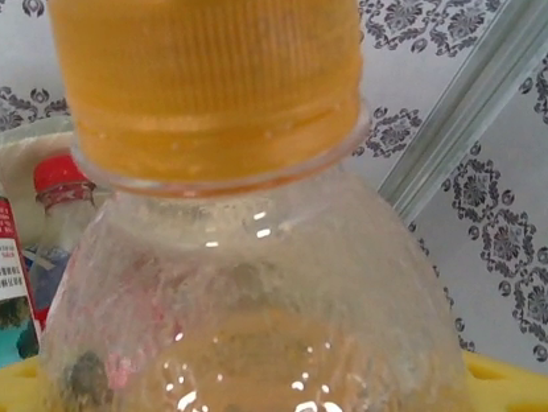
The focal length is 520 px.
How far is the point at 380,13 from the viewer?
400 millimetres

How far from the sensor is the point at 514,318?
465mm

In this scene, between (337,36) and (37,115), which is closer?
(337,36)

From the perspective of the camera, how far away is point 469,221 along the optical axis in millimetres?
513

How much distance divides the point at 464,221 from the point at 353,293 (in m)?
0.485

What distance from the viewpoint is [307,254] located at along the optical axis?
0.229 feet

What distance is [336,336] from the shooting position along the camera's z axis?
6.7cm

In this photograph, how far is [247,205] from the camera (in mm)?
69

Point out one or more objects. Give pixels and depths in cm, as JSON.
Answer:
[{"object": "orange-capped bottle", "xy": [246, 305], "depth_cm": 6.7}, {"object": "smaller red-capped bottle", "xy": [62, 184], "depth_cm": 26.8}]

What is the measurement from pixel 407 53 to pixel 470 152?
0.419 ft

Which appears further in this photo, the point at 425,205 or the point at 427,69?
the point at 425,205

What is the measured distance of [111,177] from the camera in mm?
69

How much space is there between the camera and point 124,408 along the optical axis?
6.4cm

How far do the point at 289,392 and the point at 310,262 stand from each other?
0.016 metres

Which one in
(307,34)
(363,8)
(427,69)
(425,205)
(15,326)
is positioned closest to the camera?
(307,34)

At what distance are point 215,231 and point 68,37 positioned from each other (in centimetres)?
3.1

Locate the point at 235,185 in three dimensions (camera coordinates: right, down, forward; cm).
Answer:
(-0.5, -0.3, 6.6)

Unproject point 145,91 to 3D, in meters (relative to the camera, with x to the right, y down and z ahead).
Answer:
(-0.015, -0.013, 0.060)
